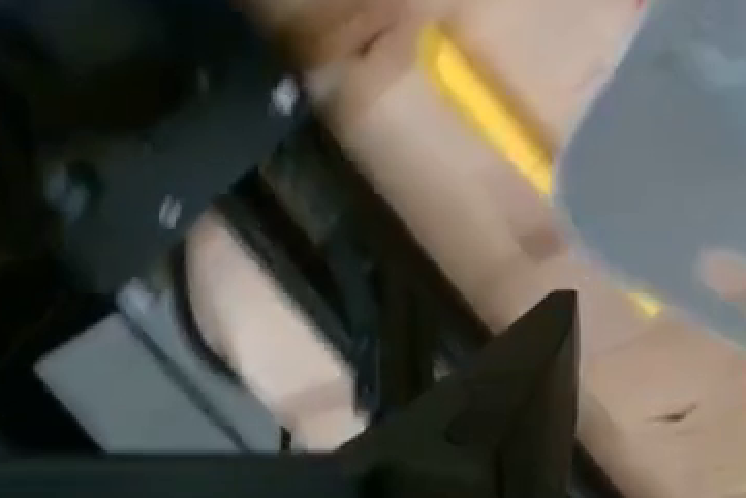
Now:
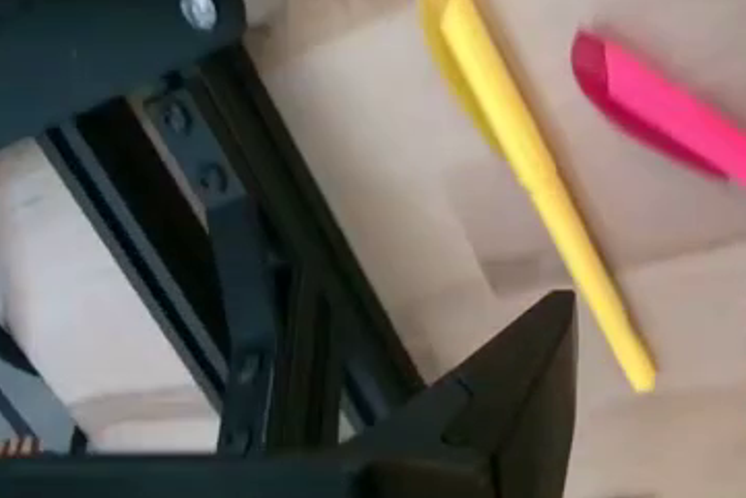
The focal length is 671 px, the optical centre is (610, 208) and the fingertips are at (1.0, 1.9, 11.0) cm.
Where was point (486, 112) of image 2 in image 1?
[482, 124]
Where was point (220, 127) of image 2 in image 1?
[314, 176]
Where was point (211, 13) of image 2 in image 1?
[289, 102]
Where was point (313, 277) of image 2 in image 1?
[397, 273]
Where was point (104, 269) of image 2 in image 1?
[272, 297]
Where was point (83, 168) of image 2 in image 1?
[243, 226]
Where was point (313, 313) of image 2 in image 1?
[401, 298]
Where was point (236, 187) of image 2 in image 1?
[332, 216]
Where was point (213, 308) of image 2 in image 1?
[342, 312]
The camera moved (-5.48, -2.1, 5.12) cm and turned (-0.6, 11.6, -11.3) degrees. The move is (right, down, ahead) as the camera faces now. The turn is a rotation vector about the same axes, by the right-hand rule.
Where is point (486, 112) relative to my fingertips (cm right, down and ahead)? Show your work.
In image 1: (482, 124)
Lens distortion: small
Corrected for the turn = (482, 124) rotated by (0.6, -11.6, 11.3) degrees = (356, 73)
Parallax in x = 356 - 486 = -130 px
Pixels from centre = 356 - 610 = -254 px
Depth = (focal length · move right - pixels from centre · move ahead) / parallax = (671 · (-5.48) - (-254) · 5.12) / (-130) = (-3677.08 - (-1300.48)) / (-130) = -2376.6 / (-130) = 18.3 cm
Right of the camera = (x - centre x) · depth / focal length = (486 - 610) · 18.3 / 671 = -3.4 cm
Down from the camera = (y - centre y) · depth / focal length = (112 - 208) · 18.3 / 671 = -2.6 cm
Offset = (right, down, depth) - fingertips = (-3.4, -2.6, 18.3) - (1.0, 1.9, 11.0) = (-4.4, -4.5, 7.3) cm
Would closing now pinch that exact spot? no
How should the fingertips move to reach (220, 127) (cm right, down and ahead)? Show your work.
In image 1: (314, 176)
Lens distortion: small
Corrected for the turn = (314, 176) rotated by (0.6, -11.6, 11.3) degrees = (149, 86)
Parallax in x = 149 - 220 = -71 px
Pixels from centre = 149 - 610 = -461 px
Depth = (focal length · move right - pixels from centre · move ahead) / parallax = (671 · (-5.48) - (-461) · 5.12) / (-71) = (-3677.08 - (-2360.32)) / (-71) = -1316.76 / (-71) = 18.5 cm
Right of the camera = (x - centre x) · depth / focal length = (220 - 610) · 18.5 / 671 = -10.8 cm
Down from the camera = (y - centre y) · depth / focal length = (127 - 208) · 18.5 / 671 = -2.2 cm
Offset = (right, down, depth) - fingertips = (-10.8, -2.2, 18.5) - (1.0, 1.9, 11.0) = (-11.8, -4.1, 7.5) cm
Would closing now pinch that exact spot? no
